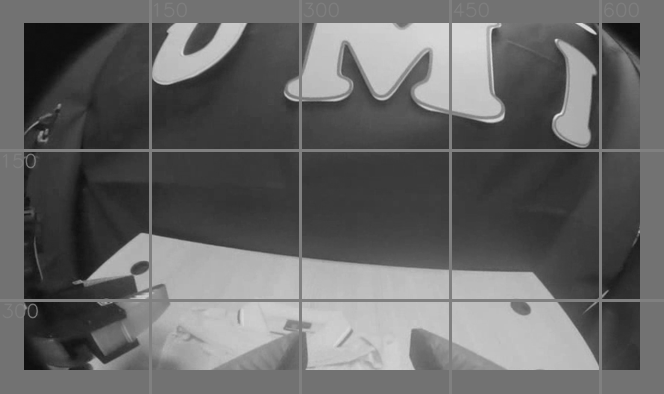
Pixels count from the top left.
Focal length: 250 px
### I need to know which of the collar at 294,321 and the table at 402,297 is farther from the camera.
The table

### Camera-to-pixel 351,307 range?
342 millimetres

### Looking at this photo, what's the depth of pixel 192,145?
417 millimetres

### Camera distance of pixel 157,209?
470 millimetres

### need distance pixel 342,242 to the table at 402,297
164 millimetres

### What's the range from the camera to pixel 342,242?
453 millimetres

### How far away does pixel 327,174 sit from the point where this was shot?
400 millimetres

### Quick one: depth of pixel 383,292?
381 millimetres

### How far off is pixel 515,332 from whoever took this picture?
254 millimetres

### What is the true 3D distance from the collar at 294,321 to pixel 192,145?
417 millimetres

